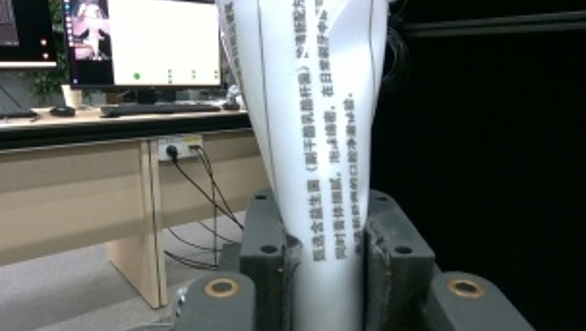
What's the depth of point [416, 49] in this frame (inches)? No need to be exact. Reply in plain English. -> The camera is separated from point [416, 49] by 46 inches.
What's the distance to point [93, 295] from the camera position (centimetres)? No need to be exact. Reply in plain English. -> The z-distance from the camera to point [93, 295] is 166 centimetres.
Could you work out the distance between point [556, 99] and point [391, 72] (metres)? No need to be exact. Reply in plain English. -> The distance from point [556, 99] to point [391, 72] is 0.40 metres.
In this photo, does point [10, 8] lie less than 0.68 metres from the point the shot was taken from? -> no
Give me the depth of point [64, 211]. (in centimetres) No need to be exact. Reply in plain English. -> The distance between the lens and point [64, 211] is 130 centimetres.
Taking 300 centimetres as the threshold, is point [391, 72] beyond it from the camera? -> no
